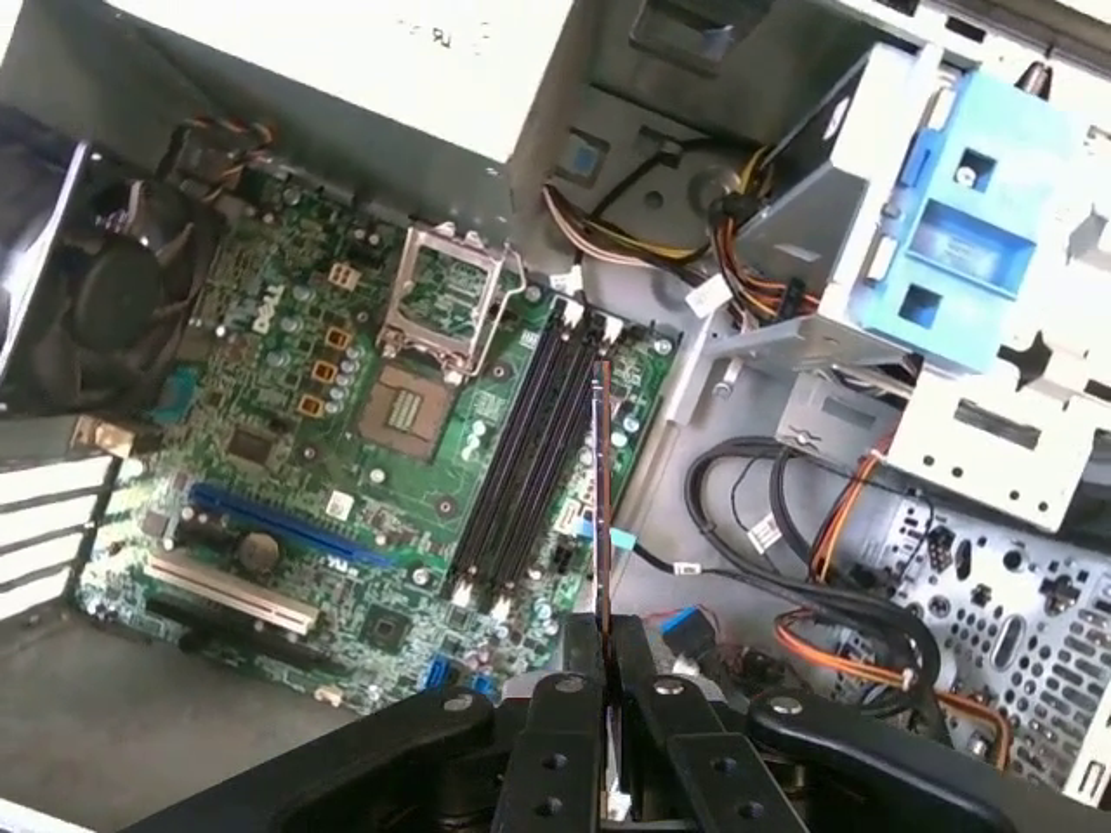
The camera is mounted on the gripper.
If the two vertical halves of the frame changed places, would the blue drive cage be found to the left of the centre line?
yes
Pushed sideways the long way to the frame's border, which border does the blue drive cage hit, right or left?
left
Which half of a mirrored copy of this photo contains the part of the motherboard at pixel <353, 521>, right or left?
right
